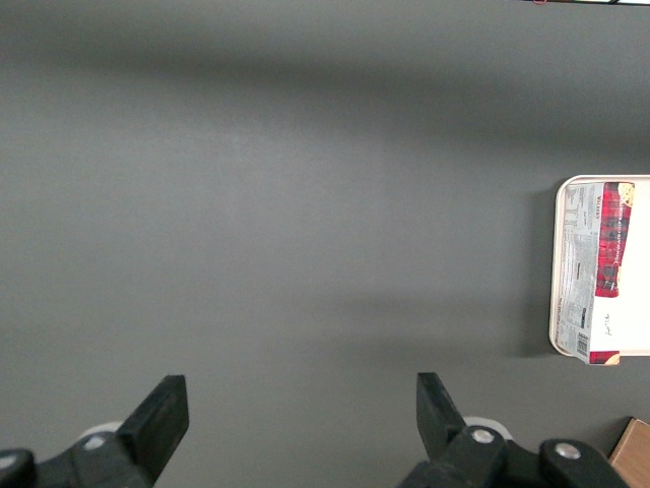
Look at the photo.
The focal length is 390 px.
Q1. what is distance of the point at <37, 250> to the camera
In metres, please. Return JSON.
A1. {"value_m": 0.56}

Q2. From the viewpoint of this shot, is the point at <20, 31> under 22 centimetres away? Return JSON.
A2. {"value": false}

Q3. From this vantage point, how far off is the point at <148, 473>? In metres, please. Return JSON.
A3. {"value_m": 0.11}

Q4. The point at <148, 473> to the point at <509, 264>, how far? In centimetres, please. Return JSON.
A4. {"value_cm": 57}

